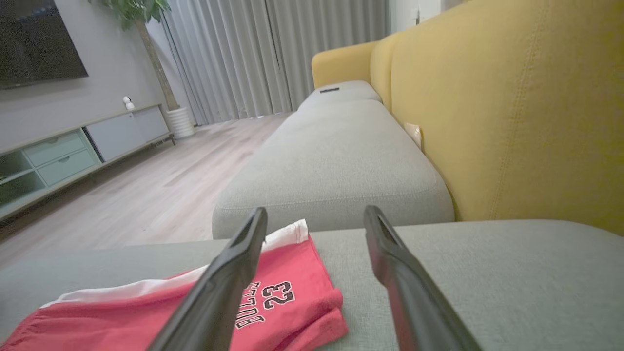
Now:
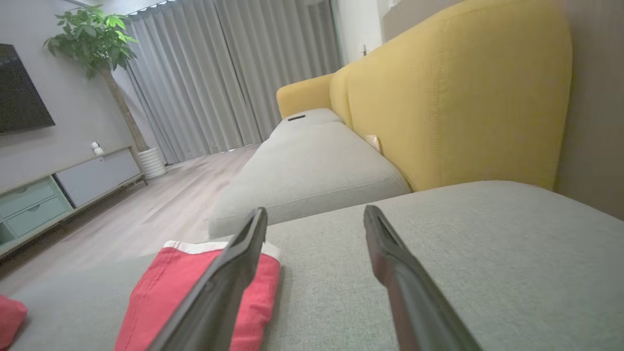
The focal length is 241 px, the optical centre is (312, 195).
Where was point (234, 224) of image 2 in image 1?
[238, 218]
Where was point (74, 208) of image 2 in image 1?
[102, 162]
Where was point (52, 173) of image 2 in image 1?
[83, 126]
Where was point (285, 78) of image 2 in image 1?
[323, 42]
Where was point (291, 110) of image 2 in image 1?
[325, 80]
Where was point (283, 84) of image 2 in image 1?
[321, 49]
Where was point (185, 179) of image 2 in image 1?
[210, 143]
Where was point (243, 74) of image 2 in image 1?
[279, 35]
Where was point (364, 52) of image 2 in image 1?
[417, 20]
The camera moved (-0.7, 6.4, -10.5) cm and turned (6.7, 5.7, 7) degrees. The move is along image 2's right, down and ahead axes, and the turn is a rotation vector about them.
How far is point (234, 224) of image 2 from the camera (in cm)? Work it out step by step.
Match in image 1: (238, 218)
Lens distortion: small
With the camera's turn undone = (238, 218) rotated by (-6.7, -5.7, -7) degrees = (214, 259)
Disparity in y = 259 − 224 = 35 px
Pixels from centre = 259 − 195 = 64 px
Depth = (focal length × move down − pixels from centre × move ahead) / disparity = (241 × 6.4 − 64 × (-10.5)) / 35 = (1542.4 − (-672)) / 35 = 2214.4 / 35 = 63.3 cm
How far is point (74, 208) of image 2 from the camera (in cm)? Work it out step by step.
Match in image 1: (102, 162)
Lens distortion: too large to triangulate
Estimated depth ≈ 192.8 cm
